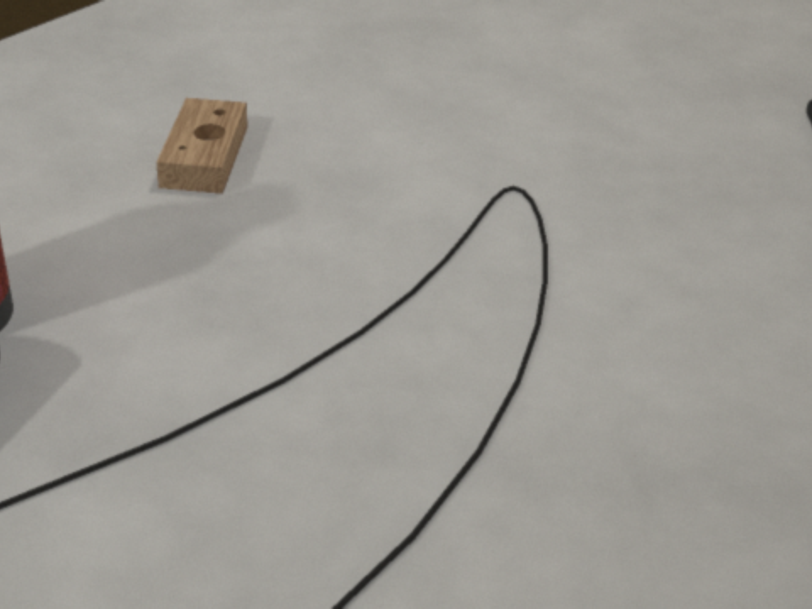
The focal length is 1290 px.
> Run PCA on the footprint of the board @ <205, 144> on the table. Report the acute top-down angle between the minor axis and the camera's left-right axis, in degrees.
4
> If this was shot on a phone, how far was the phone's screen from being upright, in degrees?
39
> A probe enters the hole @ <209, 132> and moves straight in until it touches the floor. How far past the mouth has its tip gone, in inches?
0.4
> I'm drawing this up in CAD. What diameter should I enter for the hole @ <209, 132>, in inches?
0.7
